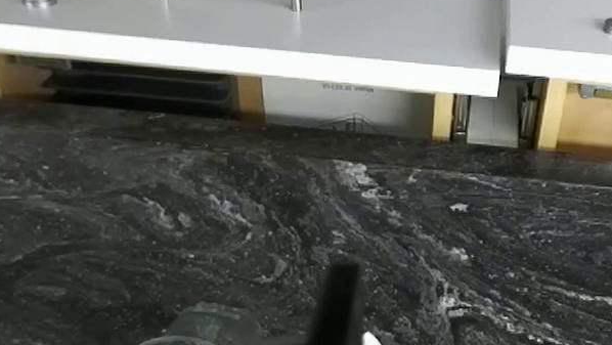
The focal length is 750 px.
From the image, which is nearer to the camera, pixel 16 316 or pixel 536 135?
pixel 536 135

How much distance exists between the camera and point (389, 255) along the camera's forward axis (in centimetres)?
53.5

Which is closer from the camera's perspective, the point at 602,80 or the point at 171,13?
the point at 602,80

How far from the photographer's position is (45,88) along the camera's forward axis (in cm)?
62.7

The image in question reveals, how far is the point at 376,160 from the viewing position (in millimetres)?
502

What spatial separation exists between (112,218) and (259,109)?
0.444ft

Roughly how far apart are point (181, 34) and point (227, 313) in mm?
216

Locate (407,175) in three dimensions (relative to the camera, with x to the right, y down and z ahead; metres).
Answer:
(0.068, 0.002, 0.496)

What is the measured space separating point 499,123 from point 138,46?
27.0 centimetres

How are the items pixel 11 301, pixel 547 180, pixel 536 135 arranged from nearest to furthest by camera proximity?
pixel 547 180
pixel 536 135
pixel 11 301

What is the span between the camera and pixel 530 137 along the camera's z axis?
55.4cm

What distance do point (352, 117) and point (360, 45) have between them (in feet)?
0.18

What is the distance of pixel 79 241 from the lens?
60.2cm

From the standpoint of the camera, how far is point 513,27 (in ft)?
1.68

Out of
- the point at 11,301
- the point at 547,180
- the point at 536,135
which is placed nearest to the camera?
the point at 547,180

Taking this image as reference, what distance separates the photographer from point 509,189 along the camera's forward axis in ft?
1.58

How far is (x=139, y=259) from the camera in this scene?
597 mm

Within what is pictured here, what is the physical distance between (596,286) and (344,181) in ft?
0.63

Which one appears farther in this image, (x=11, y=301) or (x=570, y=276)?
(x=11, y=301)

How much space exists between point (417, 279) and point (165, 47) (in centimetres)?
24.5

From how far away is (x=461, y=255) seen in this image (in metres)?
0.52

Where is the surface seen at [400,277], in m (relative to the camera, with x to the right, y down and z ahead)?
(0.069, 0.077, 0.544)

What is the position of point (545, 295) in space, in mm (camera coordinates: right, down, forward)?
(173, 89, 521)
